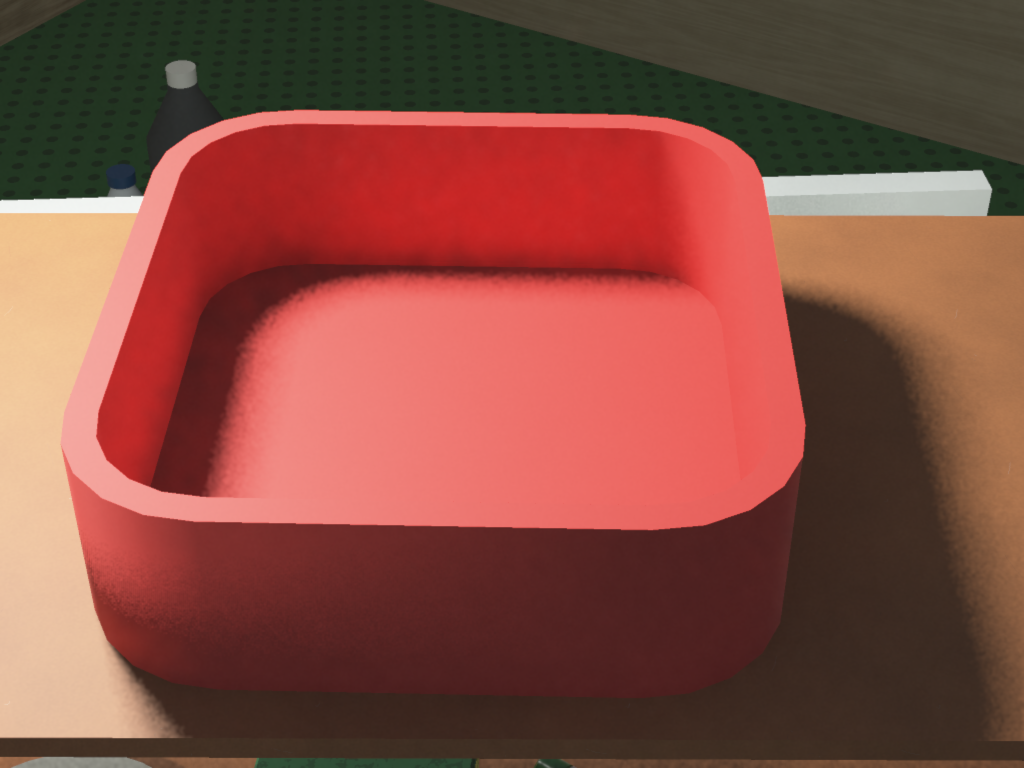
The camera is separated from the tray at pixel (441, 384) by 17.3 inches.
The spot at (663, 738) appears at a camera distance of 13.9 inches.
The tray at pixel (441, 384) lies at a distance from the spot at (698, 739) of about 5.0 inches.
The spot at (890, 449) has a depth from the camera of 16.7 inches.
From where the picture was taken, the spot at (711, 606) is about 13.7 inches away.
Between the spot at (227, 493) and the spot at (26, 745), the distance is 3.1 inches.
